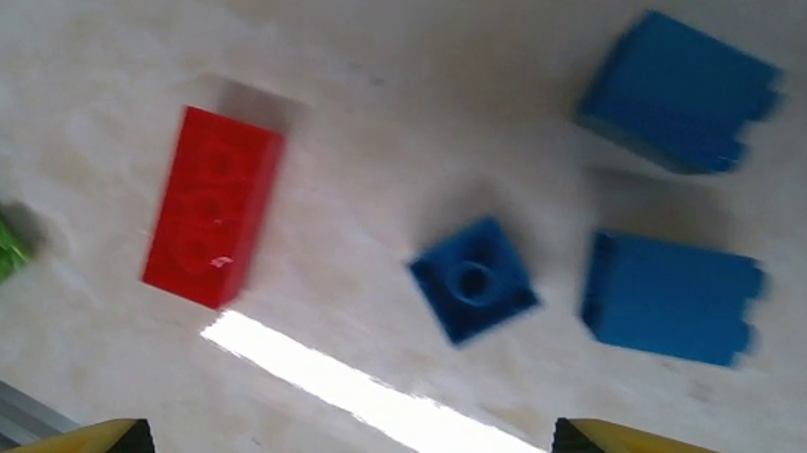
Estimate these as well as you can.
how wide the red lego seen at (213, 207) is, in centimetres? Return JSON.
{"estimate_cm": 3.5}
At what distance from the camera does the red lego seen at (213, 207) appear, in centimetres? Return JSON.
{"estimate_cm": 19.9}
